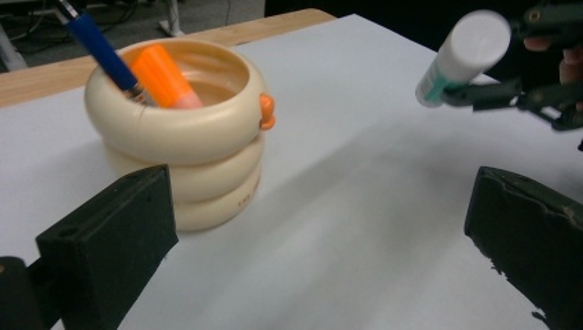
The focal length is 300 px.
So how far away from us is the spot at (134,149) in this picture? 151 millimeters
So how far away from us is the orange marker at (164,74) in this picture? 191 millimeters
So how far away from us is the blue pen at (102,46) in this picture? 145 millimeters
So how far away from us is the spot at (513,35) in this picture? 171 millimeters
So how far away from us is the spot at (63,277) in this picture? 56 millimeters
